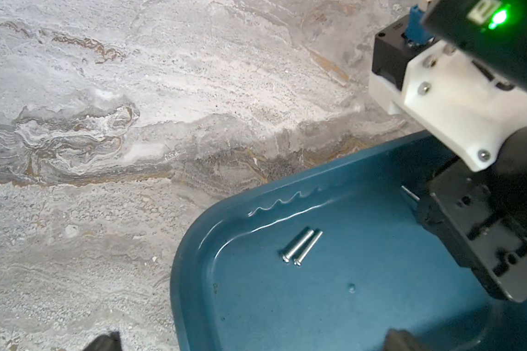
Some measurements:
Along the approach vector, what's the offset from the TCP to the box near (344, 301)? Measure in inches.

Something like 4.2 inches.

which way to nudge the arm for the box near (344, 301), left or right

Right.

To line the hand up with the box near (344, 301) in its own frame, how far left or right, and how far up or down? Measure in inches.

It's 2.8 inches to the right and 4.1 inches down.

